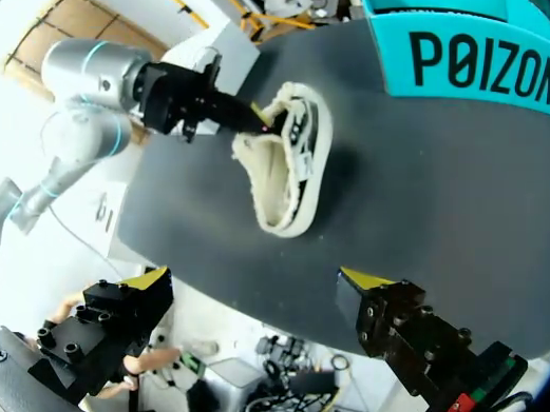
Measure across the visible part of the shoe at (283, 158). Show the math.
Actual size: about 13.7 cm
Edges: (232, 146), (324, 168)
Apparent size = sqrt((324 - 232)^2 + (168 - 146)^2) = 95 px
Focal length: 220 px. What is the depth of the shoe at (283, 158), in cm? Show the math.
Depth = focal length * actual size / apparent size = 220 * 13.7 / 95 = 31.7 cm
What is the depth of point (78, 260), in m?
1.203
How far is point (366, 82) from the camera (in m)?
0.329
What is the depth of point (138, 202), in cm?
64.8
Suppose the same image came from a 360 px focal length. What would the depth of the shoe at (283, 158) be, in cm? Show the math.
Depth = focal length * actual size / apparent size = 360 * 13.7 / 95 = 51.9 cm
